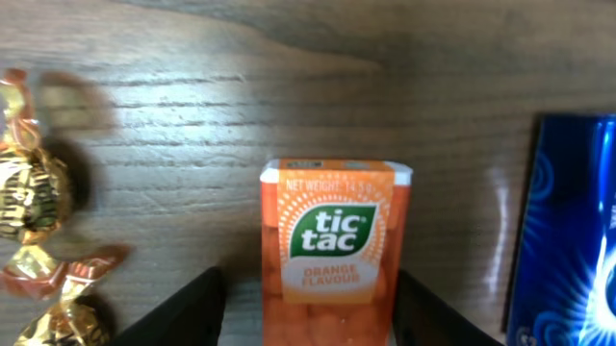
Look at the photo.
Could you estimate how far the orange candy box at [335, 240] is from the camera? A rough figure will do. 7 centimetres
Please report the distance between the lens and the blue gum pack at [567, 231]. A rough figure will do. 8 centimetres
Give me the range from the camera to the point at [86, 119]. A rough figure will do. 8 centimetres
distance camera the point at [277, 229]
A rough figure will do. 7 centimetres
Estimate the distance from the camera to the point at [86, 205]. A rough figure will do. 9 centimetres
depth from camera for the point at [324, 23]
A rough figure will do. 8 centimetres
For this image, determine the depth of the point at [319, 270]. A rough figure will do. 8 centimetres
